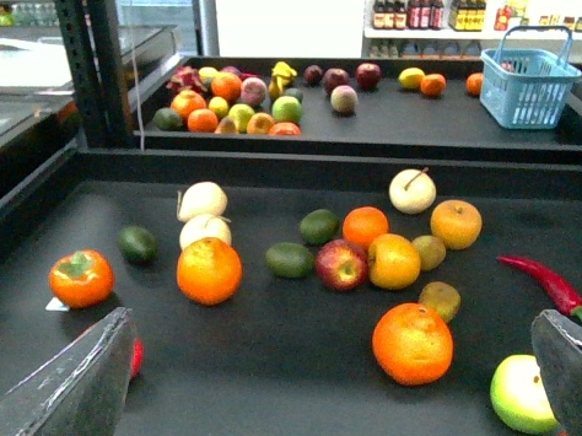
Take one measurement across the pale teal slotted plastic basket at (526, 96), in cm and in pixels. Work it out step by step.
True span ≈ 28.4 cm
Edge pixels: (484, 77), (581, 77)
Span in the image = 581 − 484 = 97 px
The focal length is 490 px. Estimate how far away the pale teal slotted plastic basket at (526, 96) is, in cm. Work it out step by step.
Distance from the camera = focal length × true span ÷ span in the image = 490 × 28.4 ÷ 97 = 143.5 cm
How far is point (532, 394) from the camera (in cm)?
54.4
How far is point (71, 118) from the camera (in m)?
1.111
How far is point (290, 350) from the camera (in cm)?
66.8
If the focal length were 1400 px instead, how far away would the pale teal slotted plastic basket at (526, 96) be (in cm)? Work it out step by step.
Distance from the camera = focal length × true span ÷ span in the image = 1400 × 28.4 ÷ 97 = 409.9 cm
